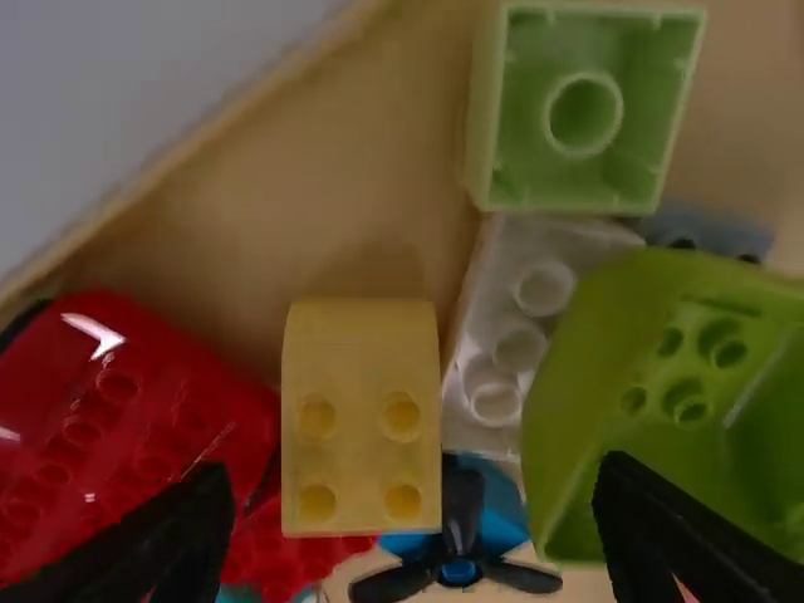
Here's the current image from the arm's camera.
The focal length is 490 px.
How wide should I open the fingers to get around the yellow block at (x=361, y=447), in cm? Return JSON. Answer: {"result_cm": 3.3}
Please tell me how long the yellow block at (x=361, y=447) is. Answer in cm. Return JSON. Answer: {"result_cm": 5.1}
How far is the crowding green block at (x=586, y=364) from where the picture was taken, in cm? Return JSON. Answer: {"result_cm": 10.0}
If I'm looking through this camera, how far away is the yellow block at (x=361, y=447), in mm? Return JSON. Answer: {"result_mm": 101}
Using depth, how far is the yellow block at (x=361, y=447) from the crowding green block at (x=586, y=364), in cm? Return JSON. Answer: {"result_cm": 4.9}
